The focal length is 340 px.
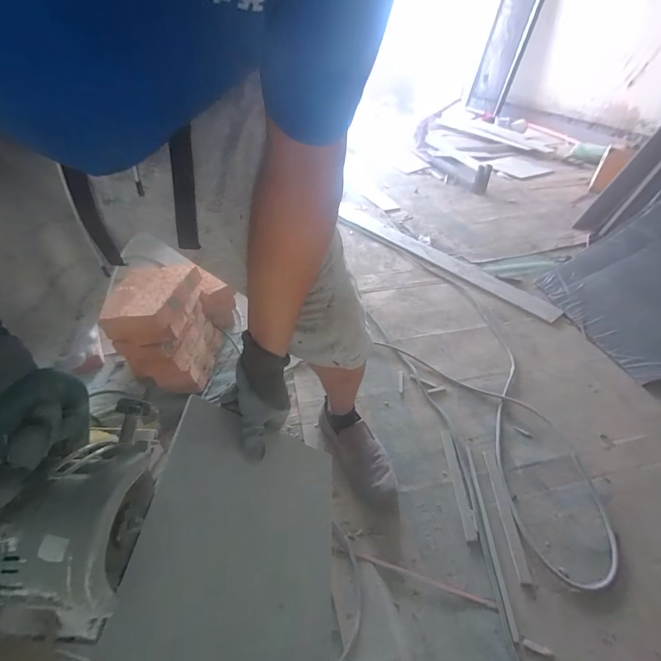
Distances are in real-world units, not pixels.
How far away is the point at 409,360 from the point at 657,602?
68.7cm

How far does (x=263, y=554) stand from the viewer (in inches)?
19.18

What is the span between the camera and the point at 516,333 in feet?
3.637

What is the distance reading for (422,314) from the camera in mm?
1191

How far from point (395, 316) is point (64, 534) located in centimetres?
106.0

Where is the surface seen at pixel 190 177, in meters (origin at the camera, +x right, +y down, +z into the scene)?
(-0.166, -0.181, 0.398)

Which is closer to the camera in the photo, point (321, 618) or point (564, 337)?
point (321, 618)

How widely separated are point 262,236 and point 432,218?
61.56 inches

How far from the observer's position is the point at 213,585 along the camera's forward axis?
18.14 inches

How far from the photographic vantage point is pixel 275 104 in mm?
281

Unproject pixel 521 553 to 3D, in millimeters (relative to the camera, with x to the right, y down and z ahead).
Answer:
(369, 431, 649)

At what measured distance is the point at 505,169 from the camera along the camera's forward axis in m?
2.283

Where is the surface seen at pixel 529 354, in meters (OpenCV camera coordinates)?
(0.614, 0.073, 1.039)

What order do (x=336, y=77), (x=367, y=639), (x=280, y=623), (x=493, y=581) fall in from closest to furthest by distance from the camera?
1. (x=336, y=77)
2. (x=280, y=623)
3. (x=367, y=639)
4. (x=493, y=581)

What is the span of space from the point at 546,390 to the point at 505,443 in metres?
0.246

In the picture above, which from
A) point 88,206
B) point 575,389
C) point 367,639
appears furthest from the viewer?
point 575,389

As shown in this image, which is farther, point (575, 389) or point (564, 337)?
point (564, 337)

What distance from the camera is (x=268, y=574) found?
478 millimetres

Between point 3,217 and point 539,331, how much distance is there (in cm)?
128.0

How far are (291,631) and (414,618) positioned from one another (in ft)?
0.825

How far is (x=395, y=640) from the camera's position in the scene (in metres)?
0.549

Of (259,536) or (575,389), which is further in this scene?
(575,389)

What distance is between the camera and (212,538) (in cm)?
47.9
